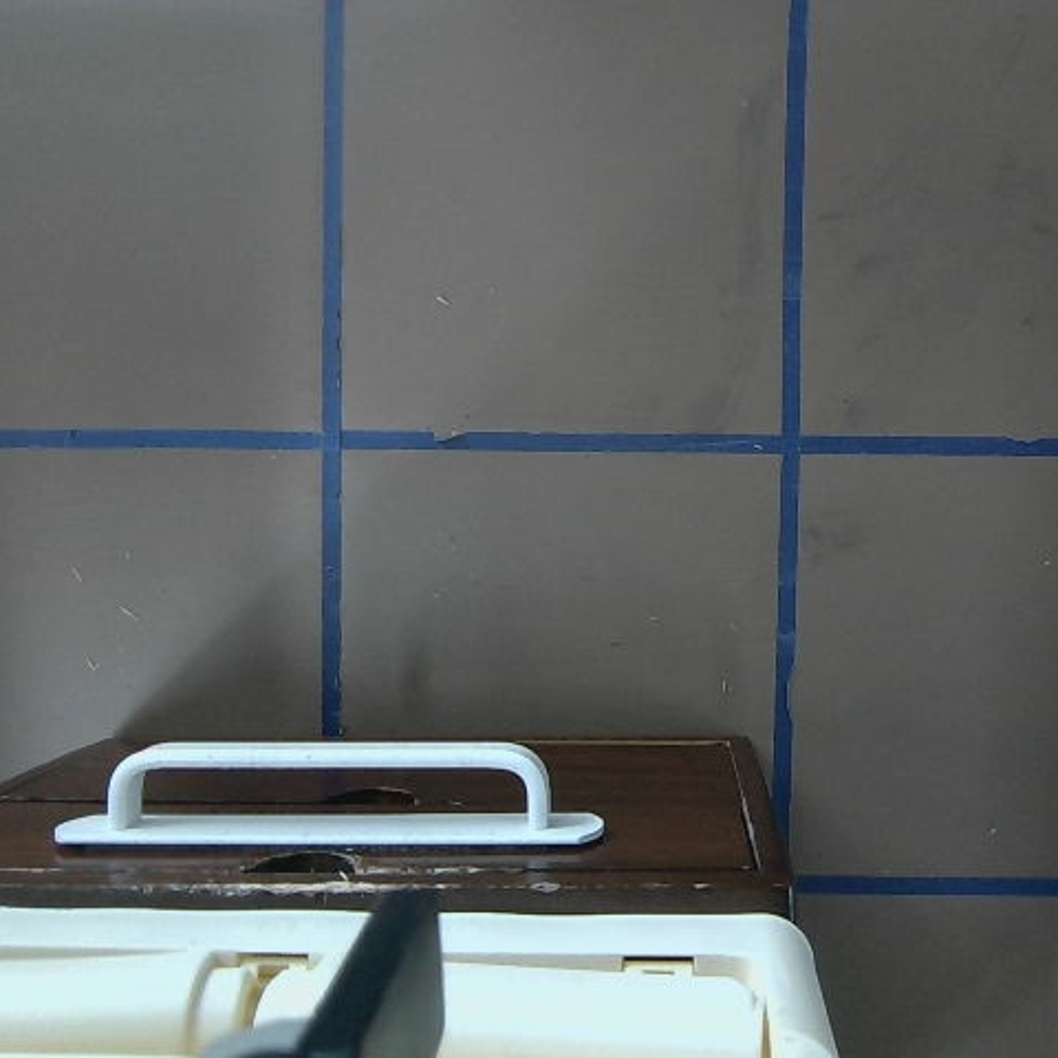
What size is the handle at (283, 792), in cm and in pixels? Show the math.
Physical size ≈ 16.6 cm
Edge pixels: (109, 792), (549, 792)
Size in pixels = 549 - 109 = 440 px
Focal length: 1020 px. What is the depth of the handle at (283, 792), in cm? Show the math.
Depth = focal length · physical size / size in pixels = 1020 · 16.6 / 440 = 38.5 cm
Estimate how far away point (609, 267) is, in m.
0.536
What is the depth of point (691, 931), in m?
0.330
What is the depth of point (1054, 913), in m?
0.550
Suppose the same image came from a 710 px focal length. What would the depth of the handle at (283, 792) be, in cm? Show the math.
Depth = focal length · physical size / size in pixels = 710 · 16.6 / 440 = 26.8 cm
